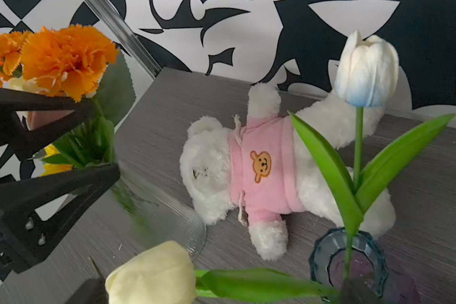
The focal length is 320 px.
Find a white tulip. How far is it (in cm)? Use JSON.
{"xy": [366, 68], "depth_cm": 20.0}
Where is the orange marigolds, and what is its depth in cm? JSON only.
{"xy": [60, 61], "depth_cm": 26.1}
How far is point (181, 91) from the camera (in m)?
0.766
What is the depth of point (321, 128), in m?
0.401
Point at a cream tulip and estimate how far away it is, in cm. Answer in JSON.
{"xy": [151, 283], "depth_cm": 15.2}
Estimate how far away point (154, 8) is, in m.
0.673
